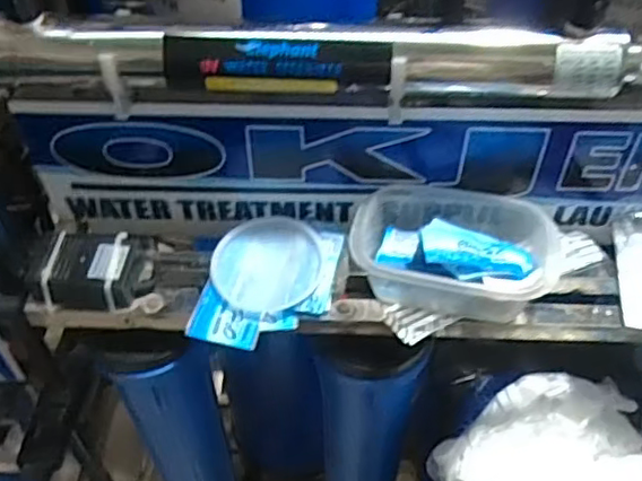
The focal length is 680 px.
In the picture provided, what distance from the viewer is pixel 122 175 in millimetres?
671

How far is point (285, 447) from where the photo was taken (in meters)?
1.369

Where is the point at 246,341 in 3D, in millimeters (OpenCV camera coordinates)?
(-68, 93, 629)

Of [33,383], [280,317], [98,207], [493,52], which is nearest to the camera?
[493,52]

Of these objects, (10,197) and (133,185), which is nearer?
(133,185)

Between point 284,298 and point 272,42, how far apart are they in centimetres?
23.8

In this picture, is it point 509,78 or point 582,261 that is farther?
point 582,261

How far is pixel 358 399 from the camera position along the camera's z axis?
771mm

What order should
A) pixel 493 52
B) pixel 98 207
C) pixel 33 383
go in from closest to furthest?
pixel 493 52
pixel 98 207
pixel 33 383

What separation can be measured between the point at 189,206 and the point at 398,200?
213 mm

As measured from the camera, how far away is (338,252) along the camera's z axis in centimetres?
66.9

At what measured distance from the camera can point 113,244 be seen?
65.4cm

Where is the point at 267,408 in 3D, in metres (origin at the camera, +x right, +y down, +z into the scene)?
(-0.104, 0.324, 1.321)

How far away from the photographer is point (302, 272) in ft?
2.187

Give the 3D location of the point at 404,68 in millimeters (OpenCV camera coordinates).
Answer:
(67, -139, 551)

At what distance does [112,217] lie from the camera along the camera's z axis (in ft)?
2.341

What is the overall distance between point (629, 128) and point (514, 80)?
0.136 meters

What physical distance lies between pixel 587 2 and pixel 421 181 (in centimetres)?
21.7

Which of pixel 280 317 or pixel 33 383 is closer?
pixel 280 317

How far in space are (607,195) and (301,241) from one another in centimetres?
30.8

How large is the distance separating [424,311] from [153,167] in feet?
0.967

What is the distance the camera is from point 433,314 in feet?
2.075

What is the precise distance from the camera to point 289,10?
0.637 m
